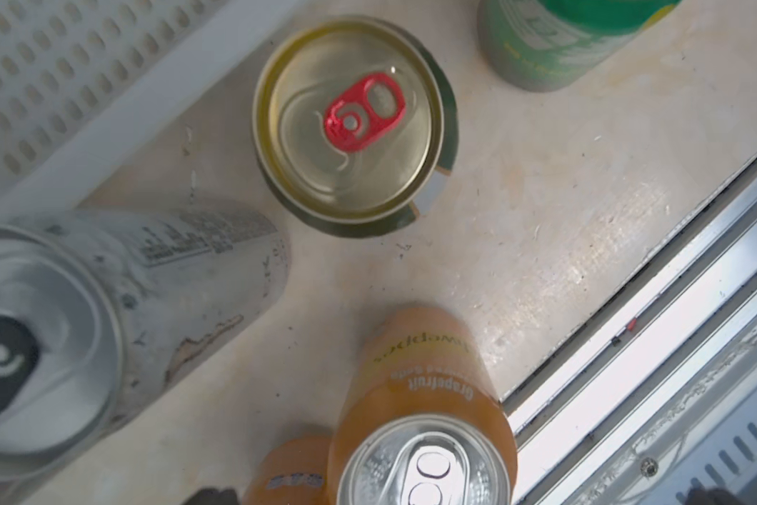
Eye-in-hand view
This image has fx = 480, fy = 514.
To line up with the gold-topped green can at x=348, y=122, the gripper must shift left.
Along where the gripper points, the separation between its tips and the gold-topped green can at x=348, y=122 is 2.8 inches.
